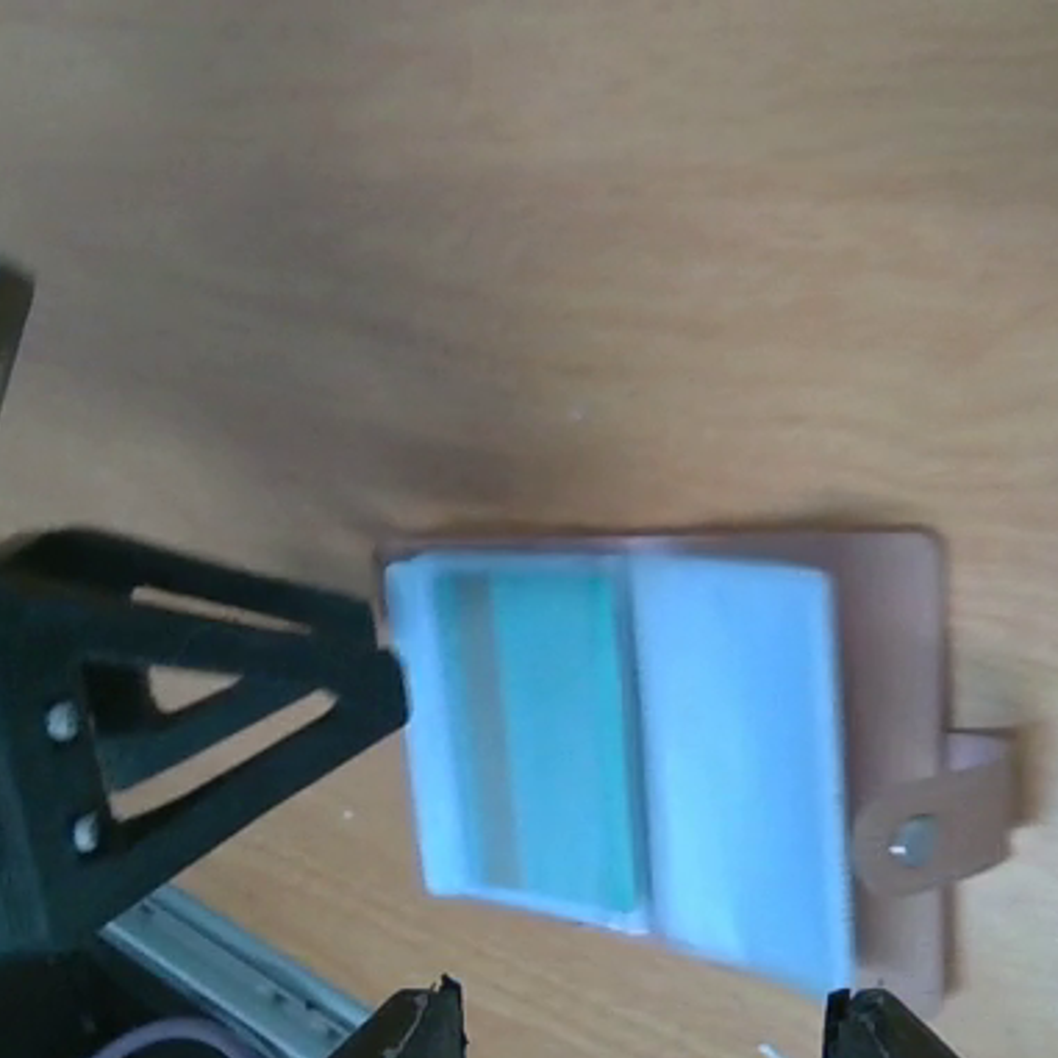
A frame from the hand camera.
What width must the gripper clear to close on the tan bifold card holder, in m?
Answer:
0.098 metres
Work out how far the tan bifold card holder is from the camera's viewpoint. Measure in m.
Answer:
0.247 metres
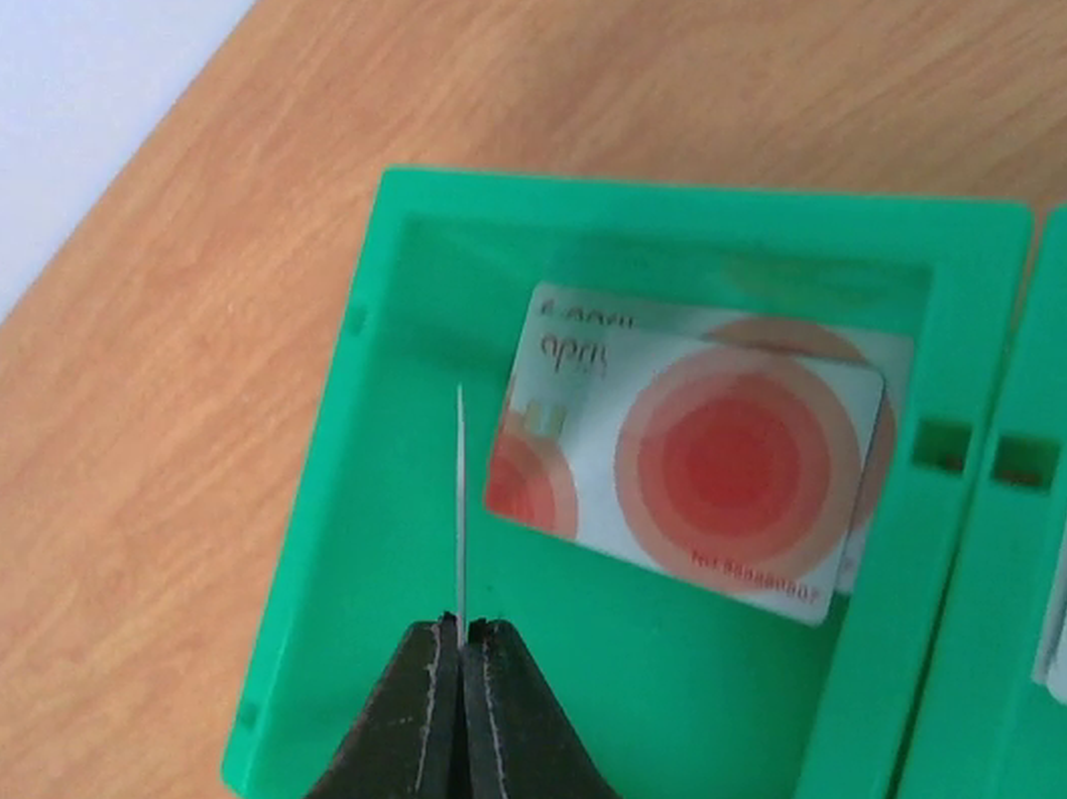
What width must the gripper clear to close on the card at pixel column 700, row 461, in m?
Answer:
0.053 metres
Work out how far the card at pixel column 700, row 461 is from the camera's viewpoint. Measure in m.
Answer:
0.179 metres
